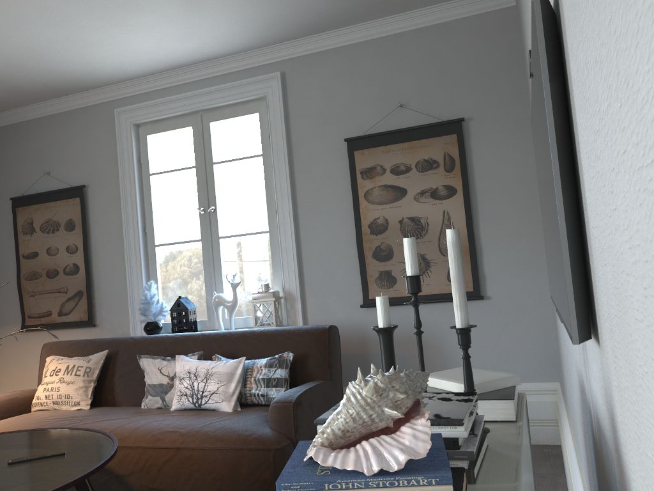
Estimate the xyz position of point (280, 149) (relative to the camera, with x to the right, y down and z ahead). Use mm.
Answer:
(-326, -645, 3982)

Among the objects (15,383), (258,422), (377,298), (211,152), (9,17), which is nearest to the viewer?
(377,298)

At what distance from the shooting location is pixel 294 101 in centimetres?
398

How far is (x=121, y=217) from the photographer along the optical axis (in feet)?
14.6

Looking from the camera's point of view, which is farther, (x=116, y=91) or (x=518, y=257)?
(x=116, y=91)

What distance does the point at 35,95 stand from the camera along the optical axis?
449cm

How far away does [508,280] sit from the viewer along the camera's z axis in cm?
346

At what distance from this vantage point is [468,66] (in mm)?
3573

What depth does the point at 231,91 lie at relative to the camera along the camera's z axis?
4124 millimetres

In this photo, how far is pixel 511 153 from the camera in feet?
11.4

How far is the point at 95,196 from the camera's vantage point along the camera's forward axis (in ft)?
14.9

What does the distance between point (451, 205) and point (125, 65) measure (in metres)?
2.51

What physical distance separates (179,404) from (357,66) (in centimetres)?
242

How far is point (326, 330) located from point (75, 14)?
232 centimetres

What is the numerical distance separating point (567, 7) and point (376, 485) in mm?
722

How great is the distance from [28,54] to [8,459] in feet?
8.68

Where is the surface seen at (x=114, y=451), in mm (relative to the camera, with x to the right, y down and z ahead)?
(-850, 837, 2261)

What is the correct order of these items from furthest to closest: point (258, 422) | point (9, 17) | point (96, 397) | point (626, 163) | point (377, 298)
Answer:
point (96, 397)
point (9, 17)
point (258, 422)
point (377, 298)
point (626, 163)

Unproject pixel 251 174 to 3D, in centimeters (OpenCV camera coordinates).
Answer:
(-55, -49, 413)

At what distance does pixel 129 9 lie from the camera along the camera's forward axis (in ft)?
10.7

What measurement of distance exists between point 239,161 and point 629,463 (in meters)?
3.70

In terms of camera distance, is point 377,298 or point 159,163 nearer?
point 377,298

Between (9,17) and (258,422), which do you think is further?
(9,17)
